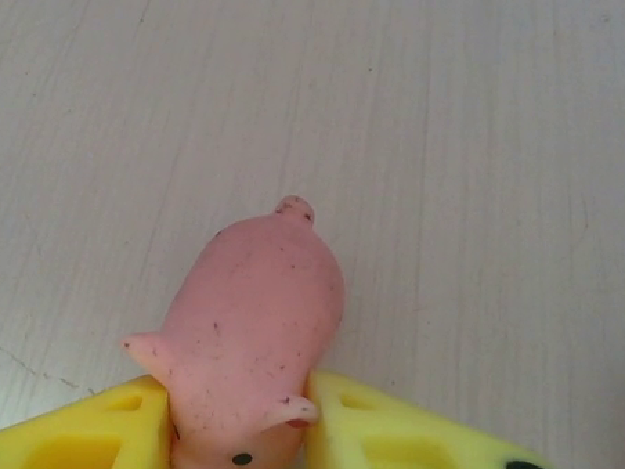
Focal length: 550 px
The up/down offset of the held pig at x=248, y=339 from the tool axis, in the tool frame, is 0.7 in up.
